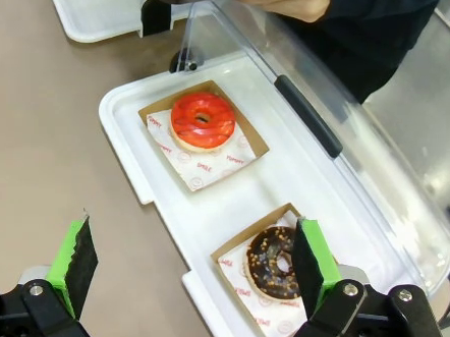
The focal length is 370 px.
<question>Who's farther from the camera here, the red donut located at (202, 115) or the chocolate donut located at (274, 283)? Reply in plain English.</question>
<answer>Between the red donut located at (202, 115) and the chocolate donut located at (274, 283), the one lying at greater depth is the red donut.</answer>
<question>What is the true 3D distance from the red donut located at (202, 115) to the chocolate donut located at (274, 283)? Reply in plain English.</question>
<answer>Measured in 3D, the distance from the red donut located at (202, 115) to the chocolate donut located at (274, 283) is 242 millimetres.</answer>
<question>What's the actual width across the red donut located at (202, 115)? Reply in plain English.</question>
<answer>The red donut located at (202, 115) is roughly 89 millimetres across.</answer>
